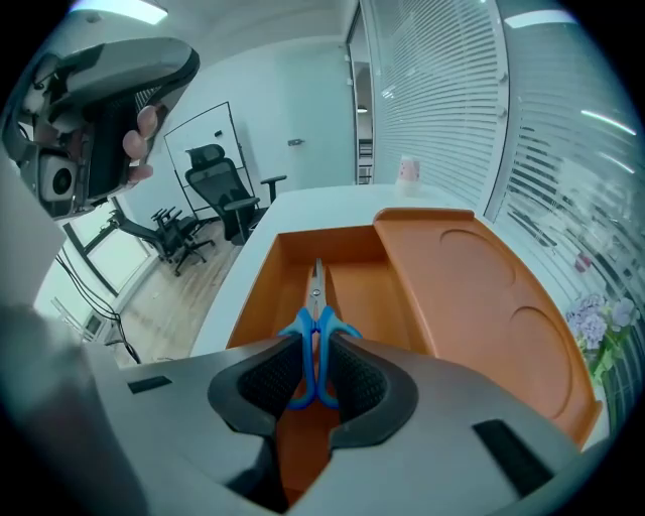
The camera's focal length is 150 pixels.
Depth to pixel x=426, y=284, please.

Pixel x=426, y=284 has a depth from the camera of 9.6 centimetres.

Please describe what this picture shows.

A gripper holds a pair of blue-handled scissors over an open orange box on a white table, in an office with black chairs, a whiteboard and glass partitions with blinds, while a hand holding another gripper device is visible at the upper left.

How far away from the viewer does the orange box at x=259, y=301 sit?

From the viewpoint of this photo, the orange box at x=259, y=301 is 13.0 centimetres away.

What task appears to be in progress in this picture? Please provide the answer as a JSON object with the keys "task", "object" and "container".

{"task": "placing scissors into or removing them from an open box", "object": "blue-handled scissors", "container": "orange box"}

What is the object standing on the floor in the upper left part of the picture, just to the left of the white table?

It is a black office chair with armrests.

